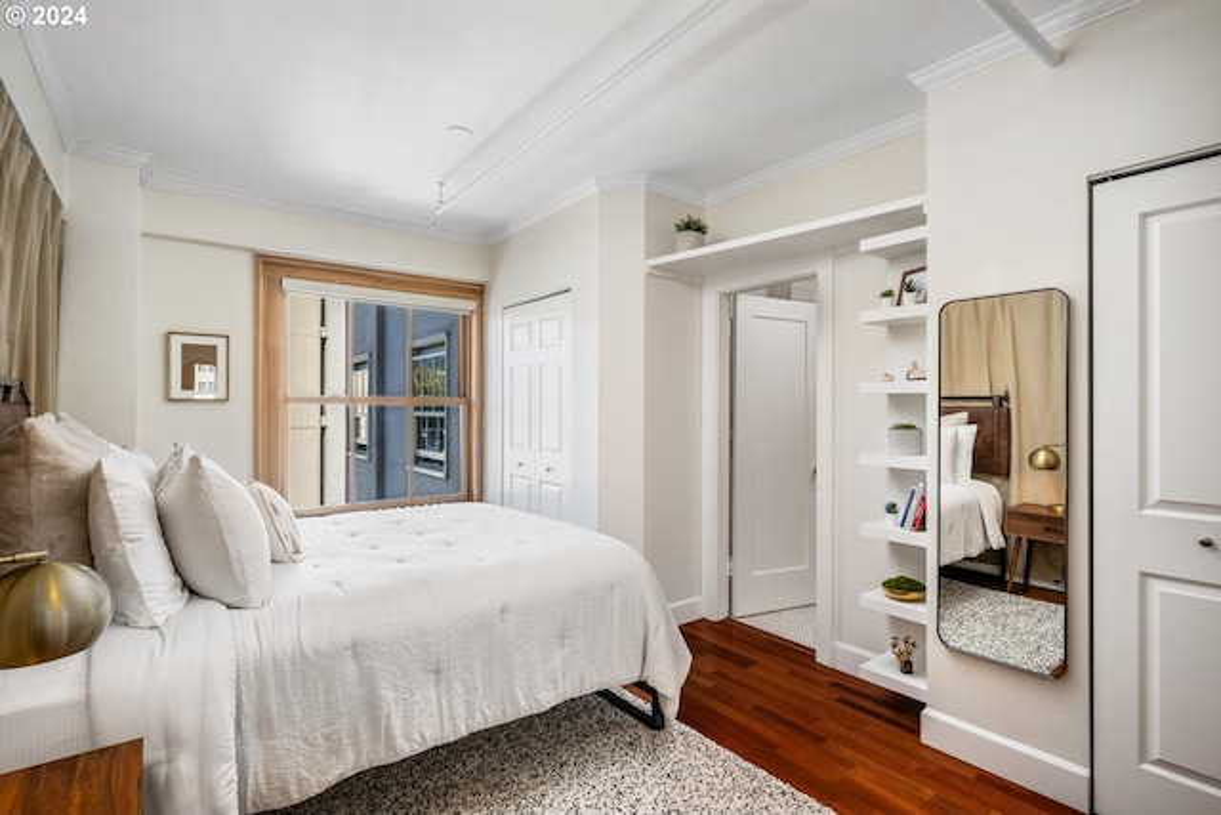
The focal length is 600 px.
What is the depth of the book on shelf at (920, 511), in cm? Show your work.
Opposite edges: (922, 495), (919, 531)
Physical size ≈ 15.9 cm
Apparent size = √((922 − 919)² + (531 − 495)²) = 36 px
Depth = focal length × physical size ÷ apparent size = 600 × 15.9 ÷ 36 = 265.0 cm
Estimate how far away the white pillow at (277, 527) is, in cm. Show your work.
Opposite edges: (263, 482), (291, 563)
Physical size ≈ 29.9 cm
Apparent size = √((291 − 263)² + (563 − 482)²) = 86 px
Depth = focal length × physical size ÷ apparent size = 600 × 29.9 ÷ 86 = 208.6 cm
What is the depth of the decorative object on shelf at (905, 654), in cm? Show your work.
Opposite edges: (904, 635), (904, 674)
Physical size ≈ 17.1 cm
Apparent size = 674 − 635 = 39 px
Depth = focal length × physical size ÷ apparent size = 600 × 17.1 ÷ 39 = 263.1 cm
